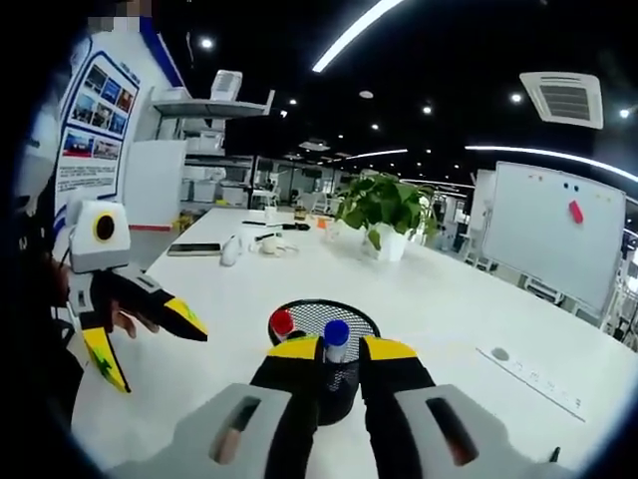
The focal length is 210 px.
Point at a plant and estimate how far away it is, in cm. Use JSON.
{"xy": [375, 200], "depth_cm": 64.6}
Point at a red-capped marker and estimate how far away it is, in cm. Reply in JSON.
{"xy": [282, 323], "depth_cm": 12.5}
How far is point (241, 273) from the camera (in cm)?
44.2
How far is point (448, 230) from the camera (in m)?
4.378
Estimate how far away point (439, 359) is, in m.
0.253
